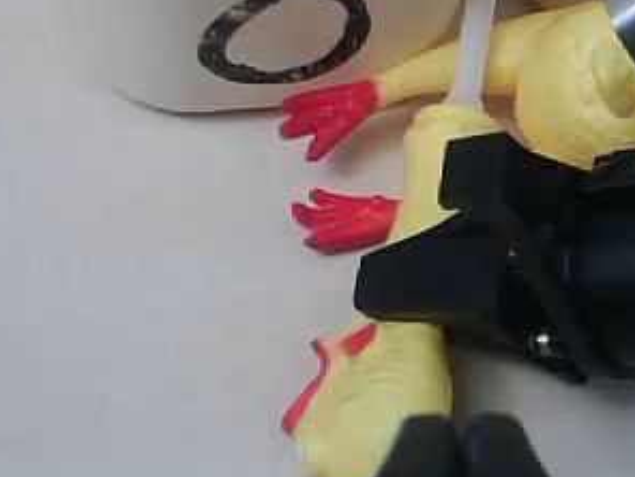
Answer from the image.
- Let me know the depth of the point at (380, 405).
- 34.0cm
- From this vantage point, how far off is the surface at (498, 194)?
- 28.1cm
- What's the z-distance of the surface at (337, 460) from the camera?
- 34.0cm
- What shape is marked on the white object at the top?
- Oval
- Report the depth value at the point at (584, 74).
- 38.5cm
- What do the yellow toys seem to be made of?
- Rubber or soft plastic
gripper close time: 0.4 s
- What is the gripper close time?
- 0.4 s
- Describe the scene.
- Yellow toy chickens with red feet lie on a pale surface, with a black gripper-like device reaching over them from the right. A white object with a dark marking sits at the top, and blurry dark shapes poke in at the bottom edge.
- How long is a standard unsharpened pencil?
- A standard unsharpened pencil is about 19 cm long.
